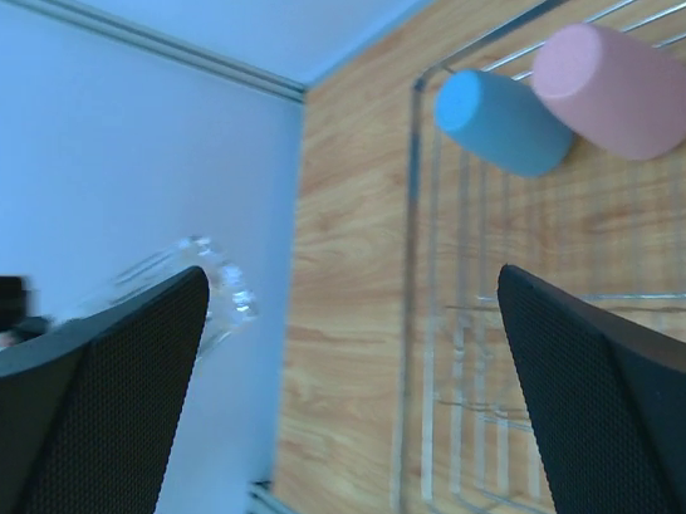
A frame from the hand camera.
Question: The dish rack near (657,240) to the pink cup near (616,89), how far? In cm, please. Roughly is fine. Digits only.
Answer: 14

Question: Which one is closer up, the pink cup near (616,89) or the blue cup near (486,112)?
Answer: pink cup

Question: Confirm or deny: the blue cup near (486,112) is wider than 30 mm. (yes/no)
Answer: yes

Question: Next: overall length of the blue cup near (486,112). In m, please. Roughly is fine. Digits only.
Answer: 0.12

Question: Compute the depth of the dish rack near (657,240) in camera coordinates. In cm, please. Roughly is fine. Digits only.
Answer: 37

